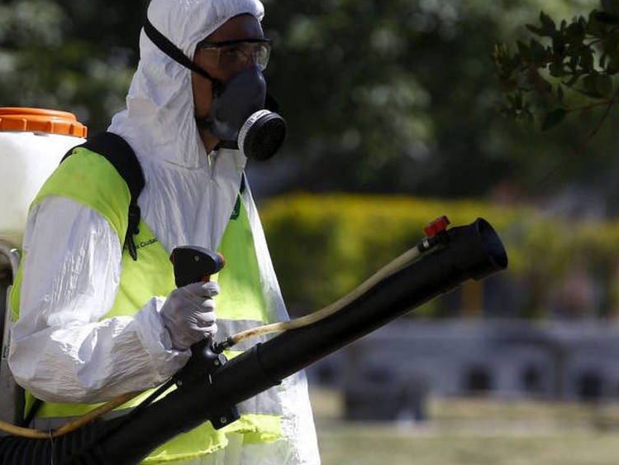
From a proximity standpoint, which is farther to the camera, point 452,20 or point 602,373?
point 602,373

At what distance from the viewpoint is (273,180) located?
53.4 m

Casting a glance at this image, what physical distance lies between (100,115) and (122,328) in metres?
12.5

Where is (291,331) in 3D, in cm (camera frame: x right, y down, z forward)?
(-3, 19, 557)

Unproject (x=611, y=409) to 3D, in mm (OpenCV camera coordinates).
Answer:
(3141, 1841, 30703)

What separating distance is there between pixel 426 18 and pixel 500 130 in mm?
2473

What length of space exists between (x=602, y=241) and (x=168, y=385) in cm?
3748

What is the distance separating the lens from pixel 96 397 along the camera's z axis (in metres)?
5.62

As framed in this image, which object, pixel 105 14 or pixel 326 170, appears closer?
pixel 105 14

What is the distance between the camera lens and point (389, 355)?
112 feet

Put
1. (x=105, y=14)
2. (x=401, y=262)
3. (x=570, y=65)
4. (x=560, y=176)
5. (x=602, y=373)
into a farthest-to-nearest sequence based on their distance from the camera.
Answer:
1. (x=560, y=176)
2. (x=602, y=373)
3. (x=105, y=14)
4. (x=570, y=65)
5. (x=401, y=262)

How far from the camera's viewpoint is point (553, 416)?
28862mm

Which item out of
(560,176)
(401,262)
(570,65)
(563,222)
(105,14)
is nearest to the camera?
(401,262)

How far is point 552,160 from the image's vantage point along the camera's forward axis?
4836 centimetres

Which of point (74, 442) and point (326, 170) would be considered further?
point (326, 170)

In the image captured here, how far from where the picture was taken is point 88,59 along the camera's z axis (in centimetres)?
1788

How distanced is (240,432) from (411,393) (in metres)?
20.1

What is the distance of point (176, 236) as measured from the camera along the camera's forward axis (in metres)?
5.95

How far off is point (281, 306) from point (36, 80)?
11124 mm

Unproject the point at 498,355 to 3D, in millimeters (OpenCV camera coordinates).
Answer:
(2279, 1478, 35613)

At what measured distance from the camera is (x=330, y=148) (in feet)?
81.0

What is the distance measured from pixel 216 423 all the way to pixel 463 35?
47.4 feet

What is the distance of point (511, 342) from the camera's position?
3527 centimetres
